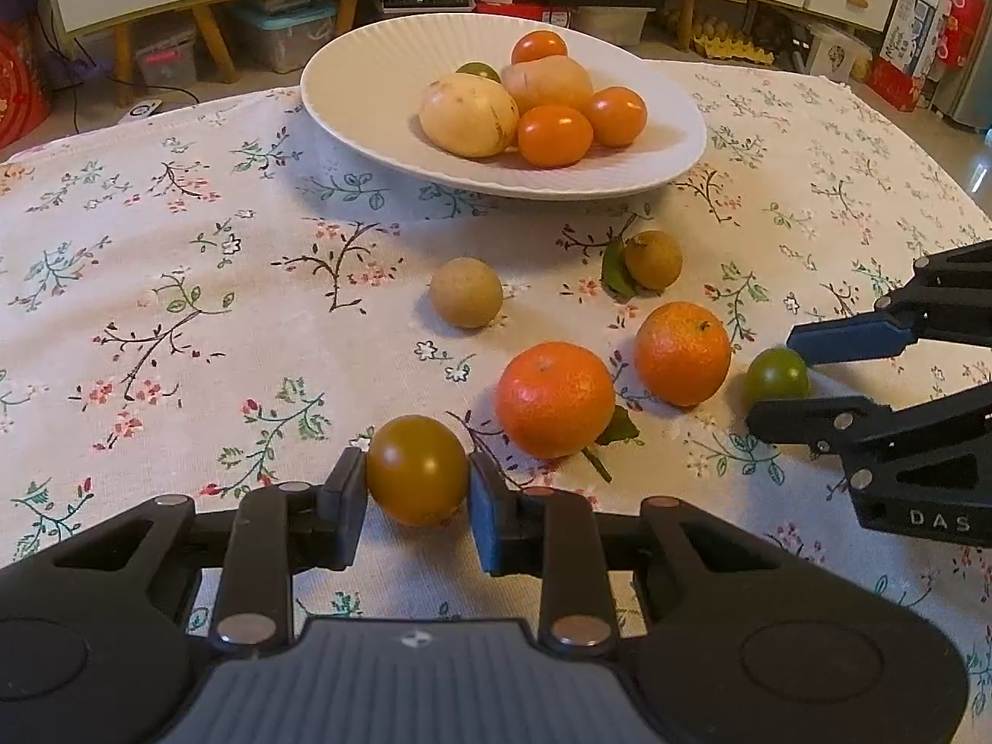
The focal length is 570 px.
[INFO] closest to lens, the green tomato seen at (776, 375) or the brownish-orange tomato seen at (540, 44): green tomato
[INFO] breadth of the small tan fruit seen at (464, 292) (centimetres): 2.7
[INFO] camera range to the small tan fruit seen at (464, 292) (centimetres): 20.7
[INFO] the brownish-yellow round fruit seen at (650, 254) camera distance (centimetres): 22.5
[INFO] the white plate seen at (362, 85) observed depth (centimetres): 28.8
